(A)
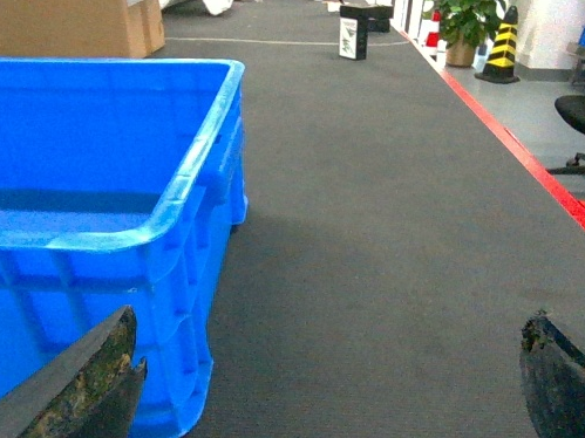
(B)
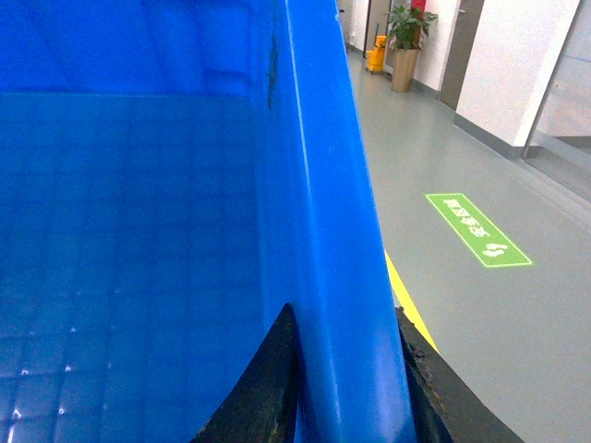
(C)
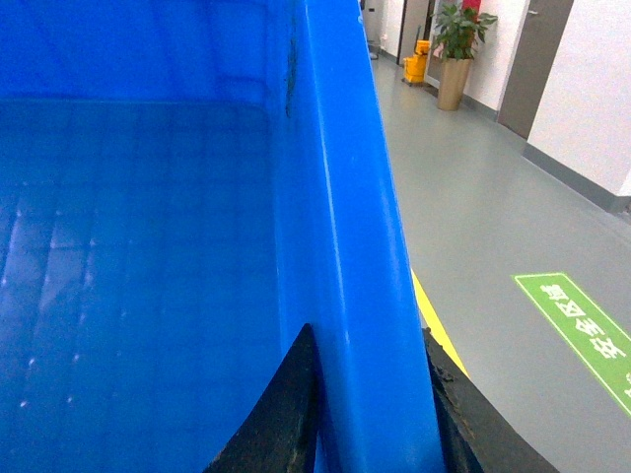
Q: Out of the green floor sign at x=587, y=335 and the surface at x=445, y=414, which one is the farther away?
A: the green floor sign at x=587, y=335
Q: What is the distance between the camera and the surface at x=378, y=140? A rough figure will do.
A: 8 cm
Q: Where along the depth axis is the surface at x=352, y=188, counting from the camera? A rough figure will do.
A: 8 cm
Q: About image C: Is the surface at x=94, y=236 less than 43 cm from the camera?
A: yes
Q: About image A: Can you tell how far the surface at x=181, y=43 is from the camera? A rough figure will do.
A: 140 cm
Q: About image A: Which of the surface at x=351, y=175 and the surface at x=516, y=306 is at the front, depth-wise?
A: the surface at x=516, y=306
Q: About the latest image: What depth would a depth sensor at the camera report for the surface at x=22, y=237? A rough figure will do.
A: 23 cm
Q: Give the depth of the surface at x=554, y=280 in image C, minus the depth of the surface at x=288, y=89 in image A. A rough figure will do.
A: 67 cm
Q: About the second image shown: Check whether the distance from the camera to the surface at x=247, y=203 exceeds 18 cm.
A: yes
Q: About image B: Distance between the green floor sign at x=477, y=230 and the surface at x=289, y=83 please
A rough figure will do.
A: 195 cm
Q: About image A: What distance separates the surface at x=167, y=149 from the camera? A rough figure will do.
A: 53 cm
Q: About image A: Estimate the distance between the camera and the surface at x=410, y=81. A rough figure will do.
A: 106 cm
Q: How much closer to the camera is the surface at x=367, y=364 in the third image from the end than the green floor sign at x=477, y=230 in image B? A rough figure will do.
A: 147 cm
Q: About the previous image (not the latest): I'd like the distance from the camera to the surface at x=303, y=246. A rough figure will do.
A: 8 cm
